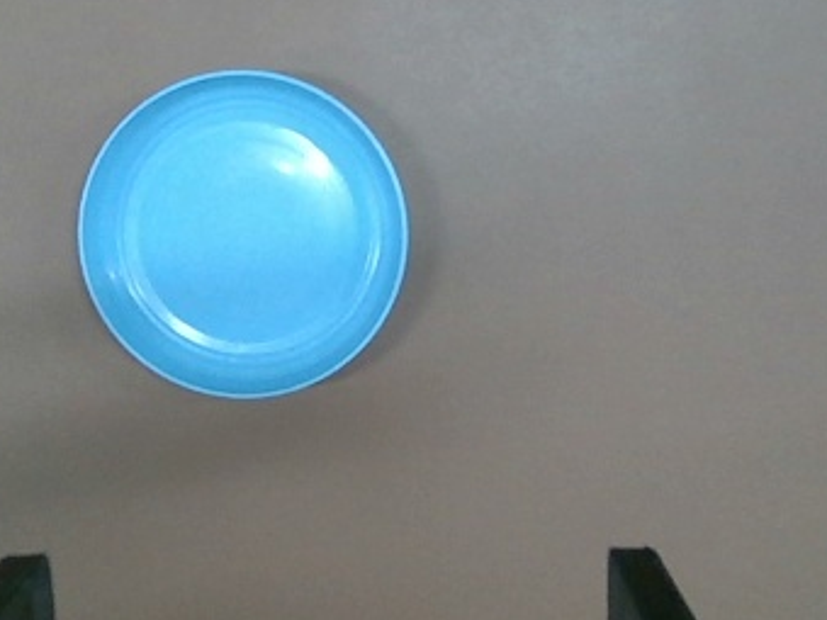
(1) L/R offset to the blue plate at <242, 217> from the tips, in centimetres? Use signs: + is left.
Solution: 8.0
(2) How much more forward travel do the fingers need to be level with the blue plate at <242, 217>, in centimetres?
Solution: 42.1
